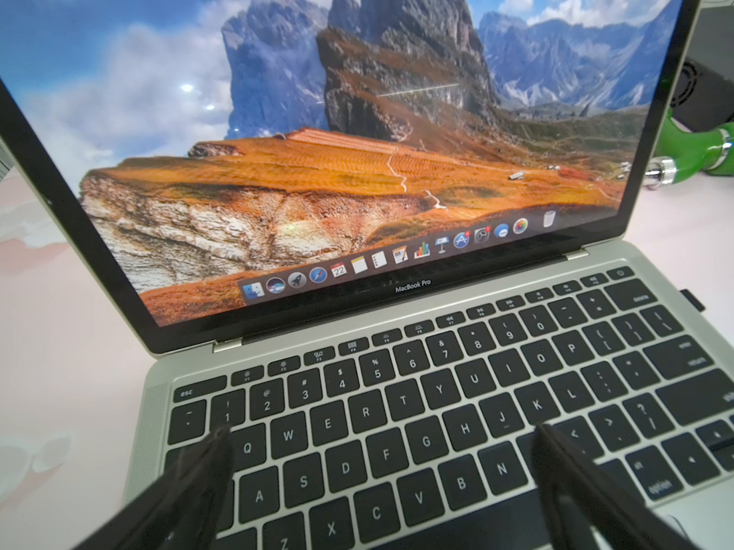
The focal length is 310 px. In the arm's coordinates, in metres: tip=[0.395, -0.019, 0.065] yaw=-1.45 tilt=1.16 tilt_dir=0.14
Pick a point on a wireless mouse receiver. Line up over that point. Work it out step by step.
Wireless mouse receiver: at (692, 300)
Spot straight below the gripper: (388, 471)
Gap right in the image ≈ 0.186 m
Gap up in the image ≈ 0.084 m
Image right, in the arm's axes = (cos(yaw), sin(yaw)) = (cos(-1.45), sin(-1.45)) = (0.121, -0.993)
Image up, in the arm's axes = (-sin(yaw), cos(yaw)) = (0.993, 0.121)
Move = gap right × image right + gap up × image up = 0.186 × (0.121, -0.993) + 0.084 × (0.993, 0.121) = (0.106, -0.175) m
New position = tip + move = (0.395, -0.019) + (0.106, -0.175) = (0.501, -0.194) m
Length of the move = √(0.106² + (-0.175)²) = 0.205 m
Already lined up (within 0.02 m)? 0.205 ≥ 0.02, so no
